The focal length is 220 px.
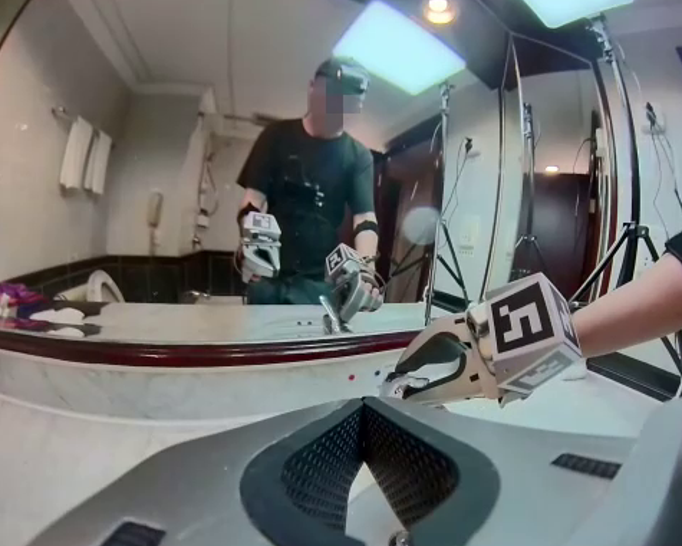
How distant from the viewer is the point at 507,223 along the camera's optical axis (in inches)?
29.78

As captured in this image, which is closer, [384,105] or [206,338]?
[206,338]

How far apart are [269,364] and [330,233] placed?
695 mm

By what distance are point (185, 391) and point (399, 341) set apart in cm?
35.3

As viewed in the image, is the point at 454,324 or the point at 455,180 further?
the point at 455,180

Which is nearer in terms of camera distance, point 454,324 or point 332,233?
point 454,324

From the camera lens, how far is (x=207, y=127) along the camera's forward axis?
143.0 cm

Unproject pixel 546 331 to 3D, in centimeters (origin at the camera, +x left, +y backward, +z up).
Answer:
(-15.0, -11.5, -4.1)

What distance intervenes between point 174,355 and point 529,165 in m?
1.19

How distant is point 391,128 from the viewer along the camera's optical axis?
170.7 centimetres

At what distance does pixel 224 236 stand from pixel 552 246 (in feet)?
7.77

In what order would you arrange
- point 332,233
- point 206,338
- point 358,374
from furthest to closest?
point 332,233 → point 206,338 → point 358,374

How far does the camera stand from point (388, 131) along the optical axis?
5.749 ft

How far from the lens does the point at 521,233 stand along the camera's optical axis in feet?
2.29

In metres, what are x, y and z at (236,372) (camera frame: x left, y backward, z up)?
(0.149, -0.272, -0.137)

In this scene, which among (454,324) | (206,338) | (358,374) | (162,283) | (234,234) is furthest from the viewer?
(234,234)

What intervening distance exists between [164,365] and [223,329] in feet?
1.32

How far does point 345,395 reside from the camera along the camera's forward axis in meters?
0.35

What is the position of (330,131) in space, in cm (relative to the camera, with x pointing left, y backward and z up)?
(4.7, -78.2, 55.9)

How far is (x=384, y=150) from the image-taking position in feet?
6.46

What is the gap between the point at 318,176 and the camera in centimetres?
83.0

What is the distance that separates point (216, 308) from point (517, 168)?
1367 millimetres

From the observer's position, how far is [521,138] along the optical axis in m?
0.65
